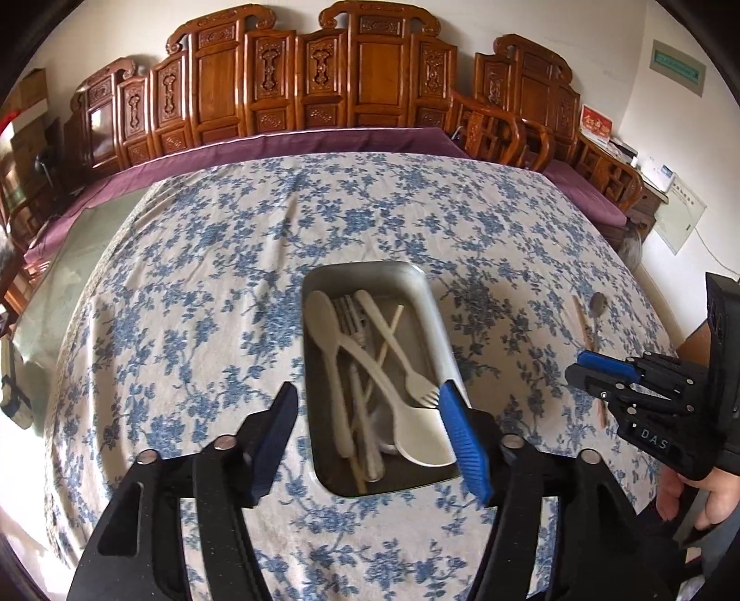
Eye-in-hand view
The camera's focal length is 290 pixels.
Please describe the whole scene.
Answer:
A table with a blue and white floral cloth holds a metal tray of spoons, forks and other utensils, with a few more items lying to the right. Black gripper jaws reach in from the bottom edge, and another gripper is held by a hand on the right. Carved wooden seating with purple cushions stands against the wall behind.
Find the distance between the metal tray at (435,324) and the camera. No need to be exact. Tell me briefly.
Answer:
26 centimeters from the camera.
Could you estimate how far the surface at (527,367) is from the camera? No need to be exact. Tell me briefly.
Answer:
It's about 28 centimeters away.
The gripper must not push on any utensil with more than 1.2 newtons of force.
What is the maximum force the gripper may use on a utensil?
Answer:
1.2 newtons
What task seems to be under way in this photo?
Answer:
Utensils are being gathered into or sorted from a metal tray using hand-held grippers.
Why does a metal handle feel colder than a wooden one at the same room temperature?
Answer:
Metal conducts heat away from the skin faster than wood does.
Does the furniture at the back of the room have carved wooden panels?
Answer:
Yes, it does.
